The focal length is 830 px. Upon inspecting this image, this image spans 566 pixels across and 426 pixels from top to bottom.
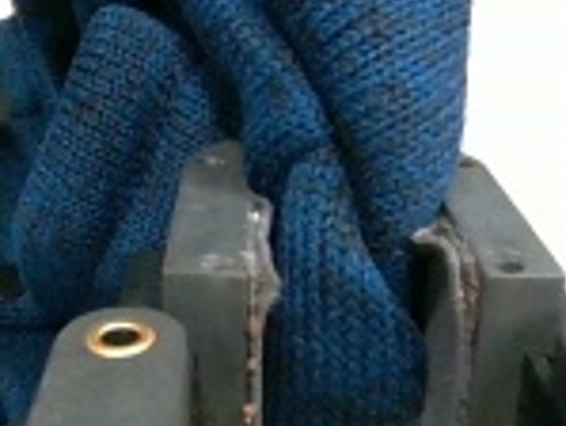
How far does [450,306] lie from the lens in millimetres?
80

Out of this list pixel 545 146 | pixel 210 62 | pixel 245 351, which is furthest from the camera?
pixel 545 146

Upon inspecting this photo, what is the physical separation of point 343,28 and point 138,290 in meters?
0.034

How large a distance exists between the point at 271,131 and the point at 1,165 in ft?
0.461

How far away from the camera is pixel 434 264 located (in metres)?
0.084

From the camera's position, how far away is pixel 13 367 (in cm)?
18.5

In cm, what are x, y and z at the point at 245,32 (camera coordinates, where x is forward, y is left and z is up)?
(9.1, 0.4, 2.0)

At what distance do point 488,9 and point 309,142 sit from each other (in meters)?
0.345

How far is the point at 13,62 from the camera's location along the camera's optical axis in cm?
22.4

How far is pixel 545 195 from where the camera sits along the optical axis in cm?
32.8

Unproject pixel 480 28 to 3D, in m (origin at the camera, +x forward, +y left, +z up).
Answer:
(0.392, -0.094, 0.088)

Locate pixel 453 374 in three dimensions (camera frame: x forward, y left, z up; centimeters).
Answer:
(7.9, -1.6, -1.5)

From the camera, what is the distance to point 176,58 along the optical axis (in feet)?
0.341

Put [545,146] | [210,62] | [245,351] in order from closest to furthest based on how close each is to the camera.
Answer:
[245,351], [210,62], [545,146]

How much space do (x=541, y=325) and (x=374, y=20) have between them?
1.35 inches

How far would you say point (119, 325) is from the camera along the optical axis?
7.0cm

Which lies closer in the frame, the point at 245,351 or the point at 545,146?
the point at 245,351

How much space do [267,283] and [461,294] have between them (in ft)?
0.061

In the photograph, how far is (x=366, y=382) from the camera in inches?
3.38

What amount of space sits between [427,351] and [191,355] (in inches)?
1.02

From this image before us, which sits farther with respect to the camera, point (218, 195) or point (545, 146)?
point (545, 146)

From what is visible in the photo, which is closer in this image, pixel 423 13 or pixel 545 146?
pixel 423 13

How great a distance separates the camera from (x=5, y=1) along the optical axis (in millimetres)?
287
